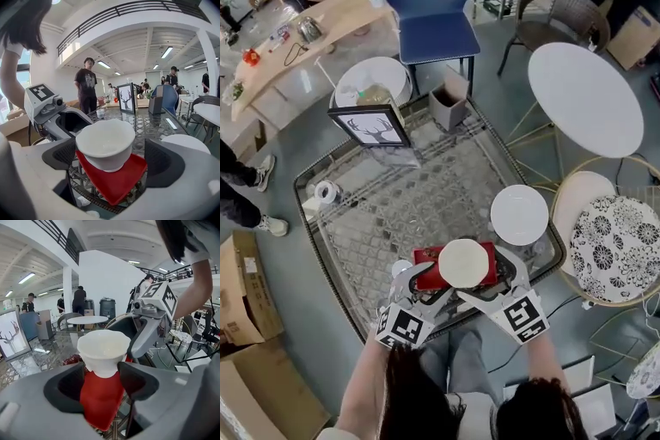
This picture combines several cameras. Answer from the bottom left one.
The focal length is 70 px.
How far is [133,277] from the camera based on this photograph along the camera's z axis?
2.40 m

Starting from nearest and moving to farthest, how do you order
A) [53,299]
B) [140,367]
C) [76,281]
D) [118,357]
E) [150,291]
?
[140,367], [118,357], [150,291], [76,281], [53,299]

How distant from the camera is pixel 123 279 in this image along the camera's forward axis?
242.1 cm

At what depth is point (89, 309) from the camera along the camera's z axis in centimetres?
217.3

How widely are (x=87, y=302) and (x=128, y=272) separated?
2144 mm

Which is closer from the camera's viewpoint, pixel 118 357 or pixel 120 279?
pixel 118 357

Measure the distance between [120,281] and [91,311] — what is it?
1763 millimetres

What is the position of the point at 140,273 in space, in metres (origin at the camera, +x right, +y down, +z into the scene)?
(1.397, -2.408, 2.344)

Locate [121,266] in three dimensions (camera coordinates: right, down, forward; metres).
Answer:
(0.551, -2.638, 2.214)

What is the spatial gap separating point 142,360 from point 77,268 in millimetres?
3628

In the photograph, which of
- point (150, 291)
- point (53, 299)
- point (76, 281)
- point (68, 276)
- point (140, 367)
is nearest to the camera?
point (140, 367)

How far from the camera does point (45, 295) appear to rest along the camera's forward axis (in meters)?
3.65

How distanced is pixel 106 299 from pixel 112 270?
1460 mm

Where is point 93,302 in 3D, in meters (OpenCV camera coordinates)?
(-0.634, -1.129, 2.547)

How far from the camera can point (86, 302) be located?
7.221ft

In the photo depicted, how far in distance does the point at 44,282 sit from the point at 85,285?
271.3 cm

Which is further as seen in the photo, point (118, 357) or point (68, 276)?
point (68, 276)

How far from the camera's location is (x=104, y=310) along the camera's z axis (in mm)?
2357

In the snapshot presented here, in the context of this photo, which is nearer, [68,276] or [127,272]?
[68,276]

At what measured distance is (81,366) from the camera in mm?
76

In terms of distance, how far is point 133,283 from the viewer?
8.154 feet

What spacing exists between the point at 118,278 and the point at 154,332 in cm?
313.3

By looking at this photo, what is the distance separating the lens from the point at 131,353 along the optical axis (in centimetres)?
9.9
